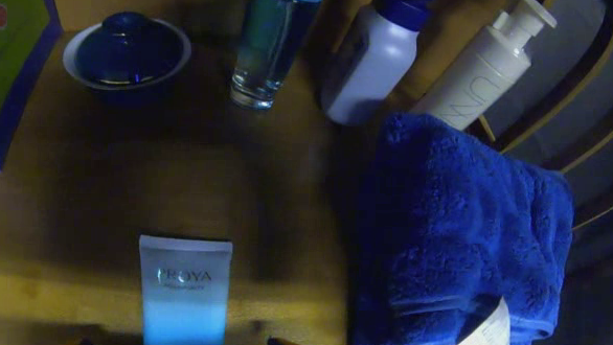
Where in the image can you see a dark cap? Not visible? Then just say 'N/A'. (405, 0)
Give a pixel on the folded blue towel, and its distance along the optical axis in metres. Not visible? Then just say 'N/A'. (452, 249), 0.136 metres
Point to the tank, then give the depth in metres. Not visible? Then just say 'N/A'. N/A
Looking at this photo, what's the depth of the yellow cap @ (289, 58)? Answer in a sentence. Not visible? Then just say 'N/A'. N/A
